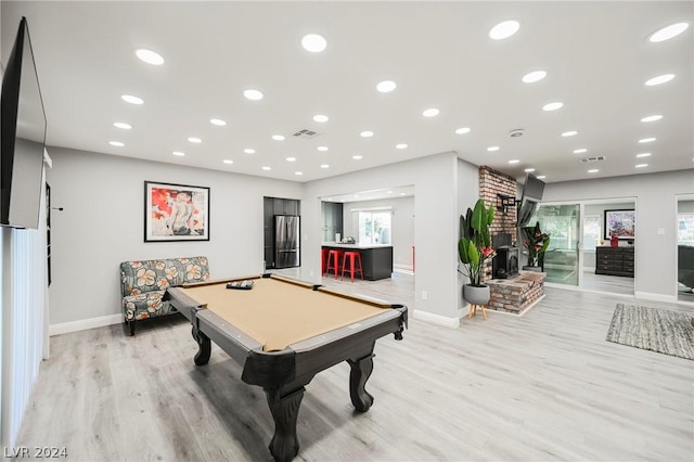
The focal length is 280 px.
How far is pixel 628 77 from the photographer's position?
6.74 feet

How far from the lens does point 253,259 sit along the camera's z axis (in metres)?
5.78

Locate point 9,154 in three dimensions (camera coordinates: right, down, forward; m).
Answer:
(-1.33, -0.30, 1.11)

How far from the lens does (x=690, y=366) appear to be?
2932mm

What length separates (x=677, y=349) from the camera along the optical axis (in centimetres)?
331

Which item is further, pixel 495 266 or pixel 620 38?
pixel 495 266

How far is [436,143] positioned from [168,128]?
10.5 feet

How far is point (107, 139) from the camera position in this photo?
347 cm

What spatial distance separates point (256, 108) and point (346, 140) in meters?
1.25

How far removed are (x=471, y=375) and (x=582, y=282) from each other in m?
6.42

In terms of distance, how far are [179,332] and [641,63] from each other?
5.36m

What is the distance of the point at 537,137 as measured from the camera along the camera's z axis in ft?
11.2

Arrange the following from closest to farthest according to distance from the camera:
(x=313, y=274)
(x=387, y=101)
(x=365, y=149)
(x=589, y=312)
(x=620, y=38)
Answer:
(x=620, y=38)
(x=387, y=101)
(x=365, y=149)
(x=589, y=312)
(x=313, y=274)

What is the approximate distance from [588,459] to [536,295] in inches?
173

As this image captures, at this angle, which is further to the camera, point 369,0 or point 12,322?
point 12,322

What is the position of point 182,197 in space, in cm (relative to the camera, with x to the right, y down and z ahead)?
(-284, -57, 488)

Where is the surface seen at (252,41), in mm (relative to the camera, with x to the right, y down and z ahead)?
(-556, -1110, 1653)

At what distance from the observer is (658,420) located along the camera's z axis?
6.93ft

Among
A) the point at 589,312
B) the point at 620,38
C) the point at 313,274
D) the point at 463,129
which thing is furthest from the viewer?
the point at 313,274

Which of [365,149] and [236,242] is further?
[236,242]

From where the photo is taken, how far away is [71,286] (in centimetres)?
390

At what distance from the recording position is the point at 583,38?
1.63m

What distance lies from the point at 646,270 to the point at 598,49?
6357 mm
